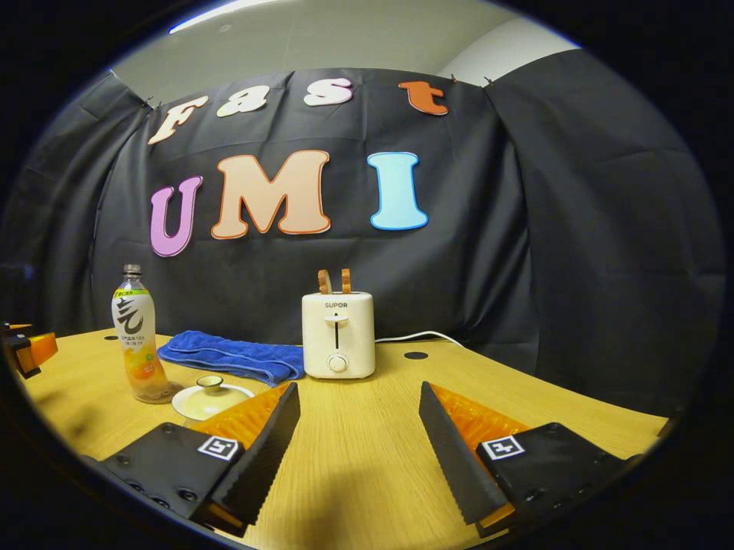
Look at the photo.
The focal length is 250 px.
Input: How far does the towel at (232,357) lie from the point of view of this shot?
Output: about 419 millimetres
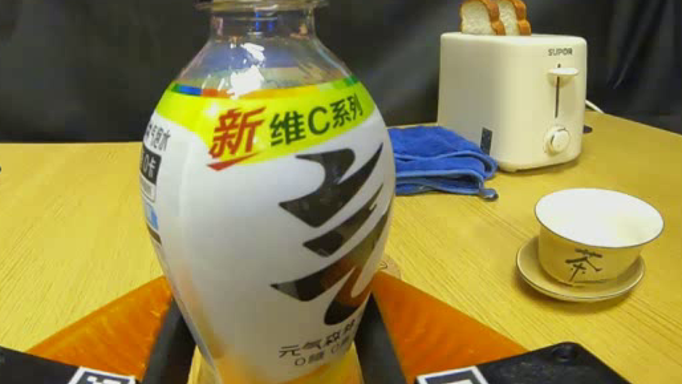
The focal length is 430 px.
Input: How far does point (461,286) lie from the point of view of this shot?
Output: about 299 millimetres
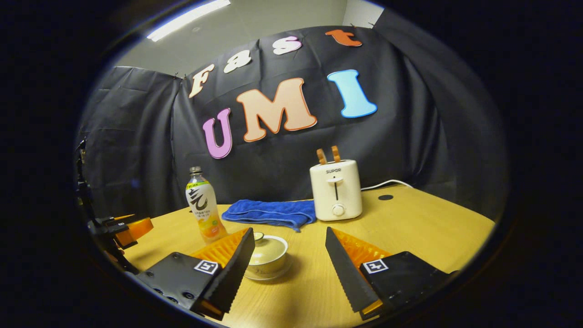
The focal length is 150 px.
Input: How far does the folded blue towel at (268,212) lie from the point of view of this shot?
Output: about 460 millimetres
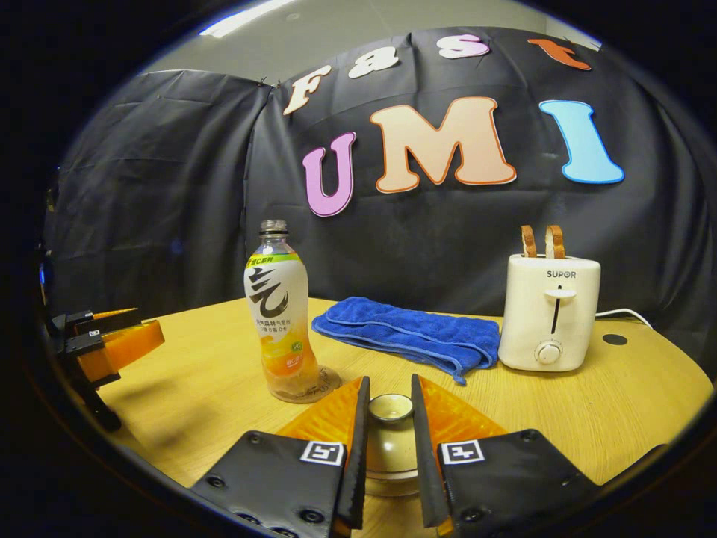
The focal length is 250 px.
Input: How far does point (246,218) lie from the point of view of this shot?
Output: about 1027 millimetres
